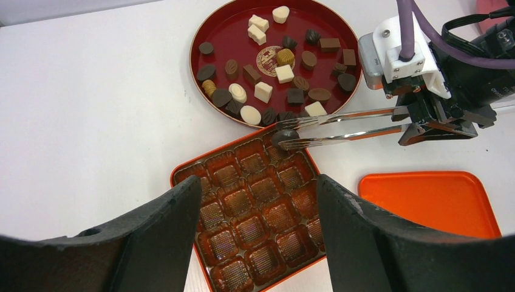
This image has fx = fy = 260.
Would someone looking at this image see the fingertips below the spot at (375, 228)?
No.
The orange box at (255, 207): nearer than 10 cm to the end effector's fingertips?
No
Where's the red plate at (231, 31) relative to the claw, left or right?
Confirmed: left.
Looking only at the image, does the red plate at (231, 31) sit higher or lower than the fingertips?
In the image, the red plate at (231, 31) appears higher than the fingertips.
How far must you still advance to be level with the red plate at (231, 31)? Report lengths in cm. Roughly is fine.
About 41 cm.
